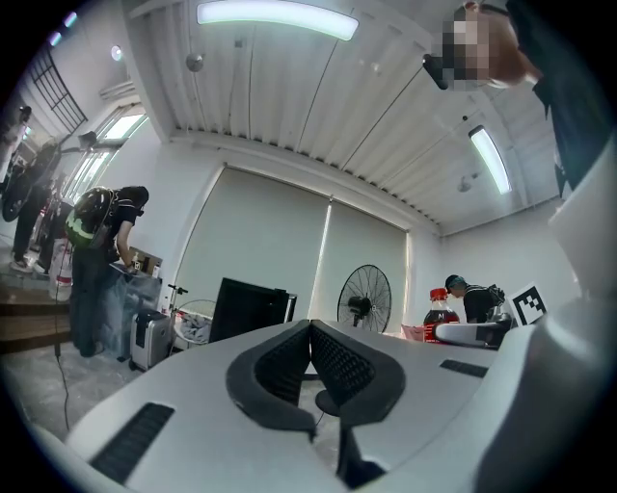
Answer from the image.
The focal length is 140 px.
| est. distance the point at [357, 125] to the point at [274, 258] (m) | 1.96 |
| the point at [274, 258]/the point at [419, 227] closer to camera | point at [274, 258] |
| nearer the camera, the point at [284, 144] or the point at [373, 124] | point at [373, 124] |
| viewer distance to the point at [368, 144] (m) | 1.61 |
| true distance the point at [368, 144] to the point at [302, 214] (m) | 1.34 |
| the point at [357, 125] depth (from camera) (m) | 1.39 |
